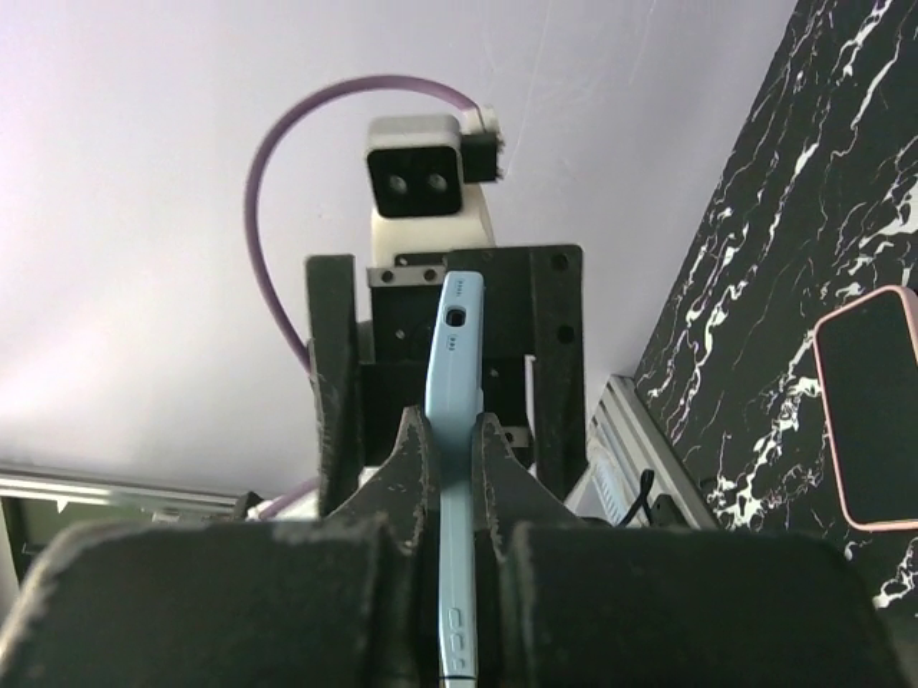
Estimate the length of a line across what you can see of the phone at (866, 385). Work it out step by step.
Physical size: about 15.5 cm
Opposite edges: (866, 294), (866, 529)
Apparent size = 529 - 294 = 235 px
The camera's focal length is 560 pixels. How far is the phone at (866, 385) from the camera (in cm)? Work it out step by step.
Depth = focal length * physical size / apparent size = 560 * 15.5 / 235 = 36.9 cm
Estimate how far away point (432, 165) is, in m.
0.239
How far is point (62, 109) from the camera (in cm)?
55.8
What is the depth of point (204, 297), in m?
0.673
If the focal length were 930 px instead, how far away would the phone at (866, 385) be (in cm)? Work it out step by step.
Depth = focal length * physical size / apparent size = 930 * 15.5 / 235 = 61.3 cm
